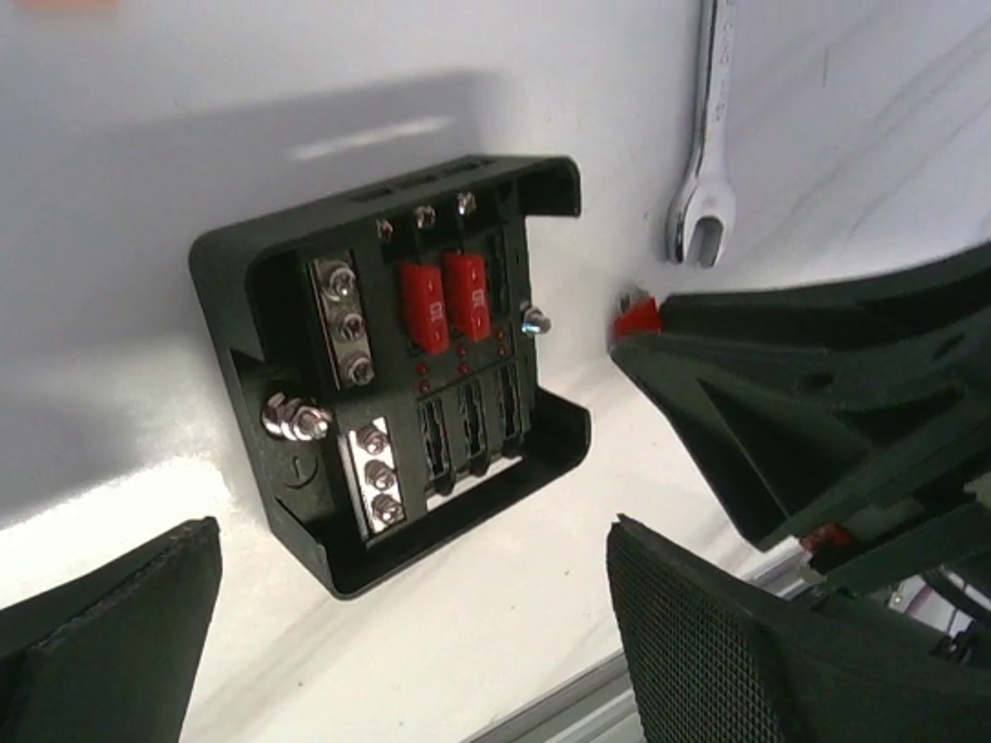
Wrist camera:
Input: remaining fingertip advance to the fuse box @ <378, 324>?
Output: About 3.8 cm.
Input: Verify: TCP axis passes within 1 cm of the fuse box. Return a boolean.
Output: False
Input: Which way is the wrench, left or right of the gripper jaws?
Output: Right.
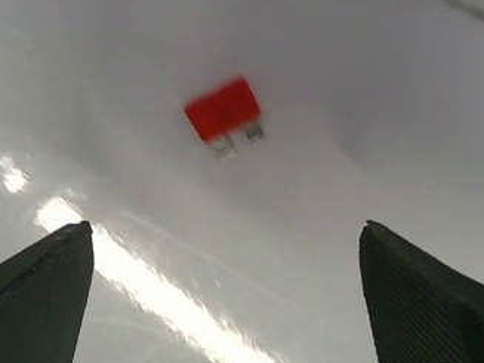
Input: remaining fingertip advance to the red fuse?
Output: About 3.4 cm.
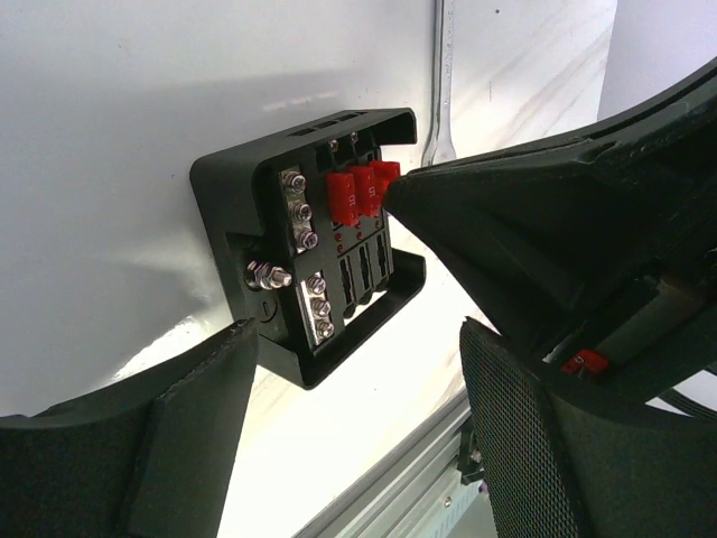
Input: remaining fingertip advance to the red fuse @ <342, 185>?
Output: About 3.6 cm.
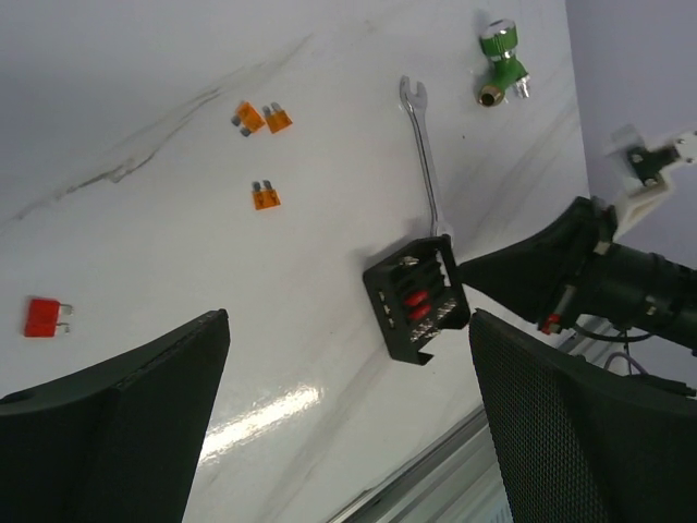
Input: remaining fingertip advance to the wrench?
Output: About 30.1 cm.
